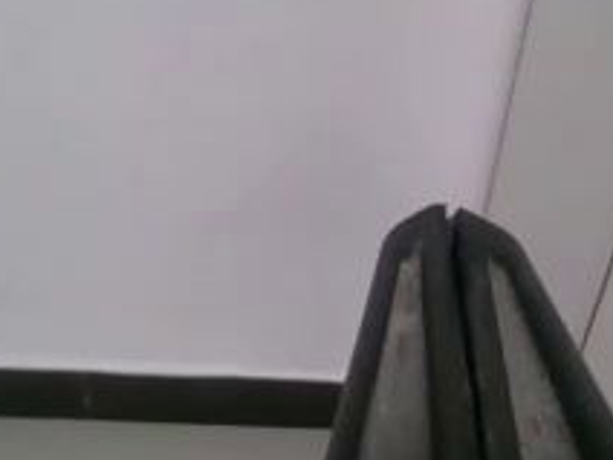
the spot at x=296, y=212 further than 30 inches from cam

yes

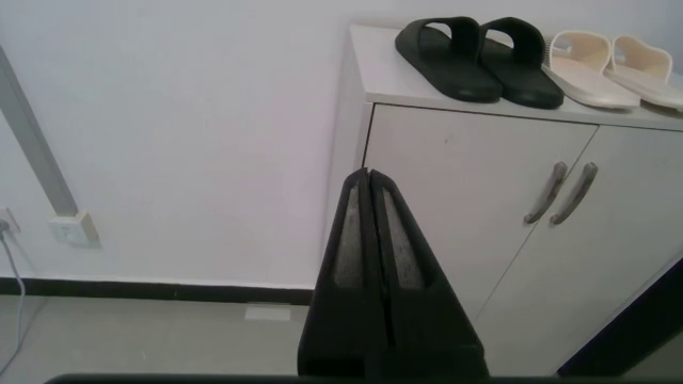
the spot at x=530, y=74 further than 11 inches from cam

yes

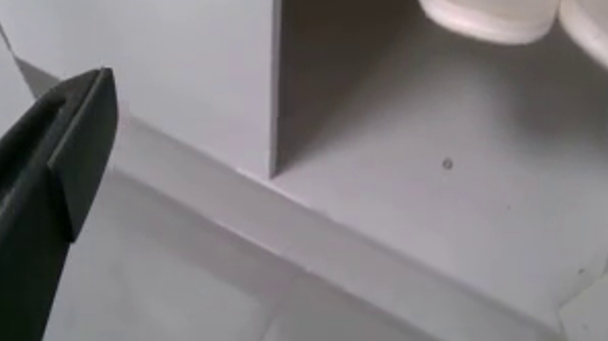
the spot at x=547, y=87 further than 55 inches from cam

no

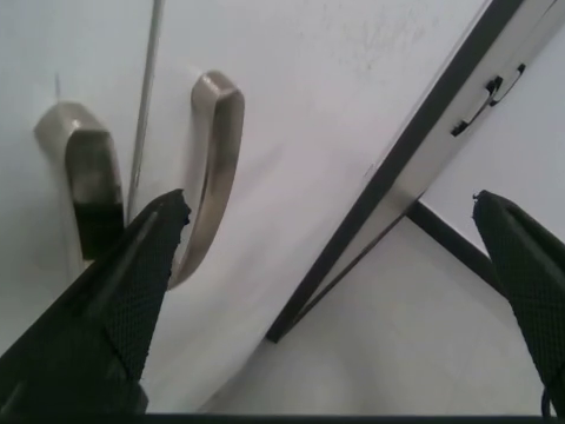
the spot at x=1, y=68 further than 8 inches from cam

no

